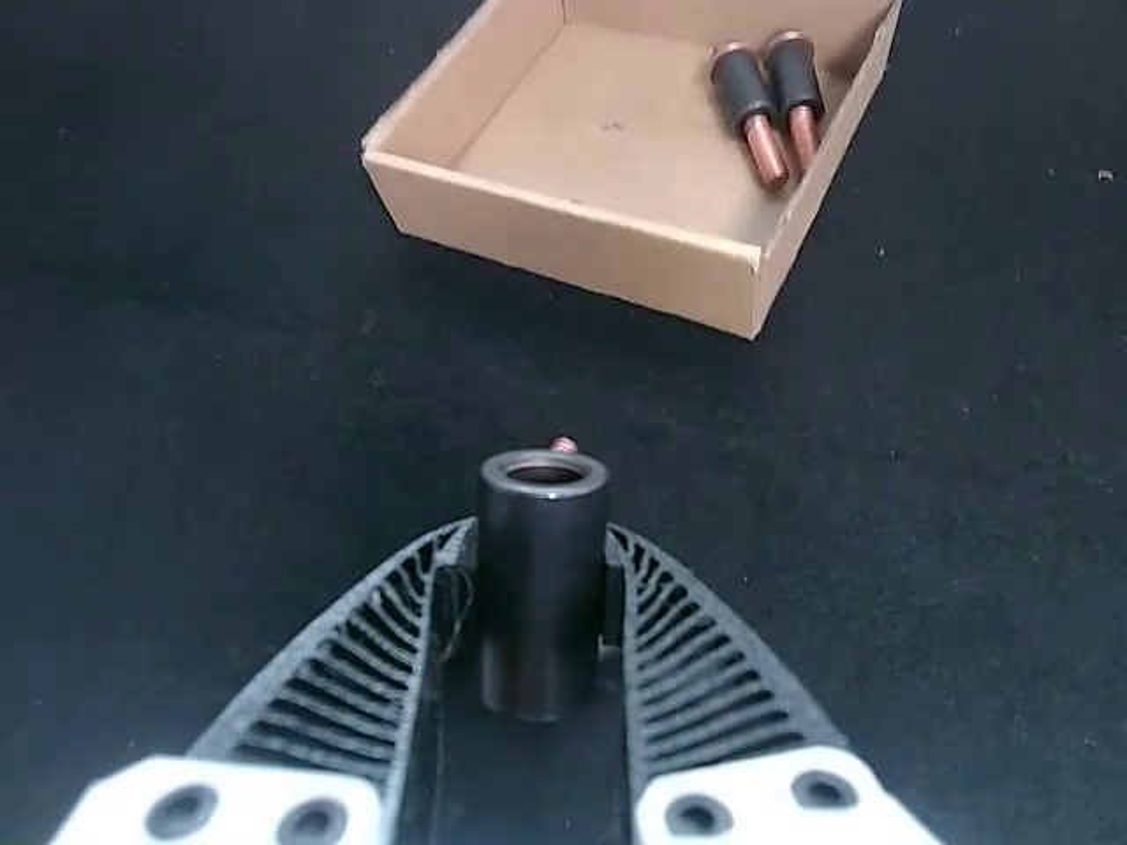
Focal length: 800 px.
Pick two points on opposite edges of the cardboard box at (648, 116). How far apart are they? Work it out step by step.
Actual span ≈ 16.2 cm
Endpoints: (439, 53), (834, 172)
Span in the image = √((834 − 439)² + (172 − 53)²) = 413 px
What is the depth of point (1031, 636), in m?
0.217
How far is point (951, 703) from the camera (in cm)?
21.2
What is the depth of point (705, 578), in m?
0.242
